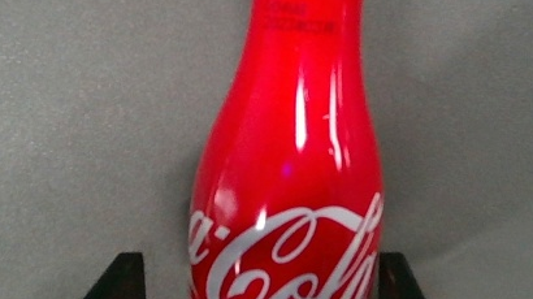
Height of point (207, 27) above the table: 0 inches.
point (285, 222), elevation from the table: 2 inches.
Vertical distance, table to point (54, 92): 0 inches.
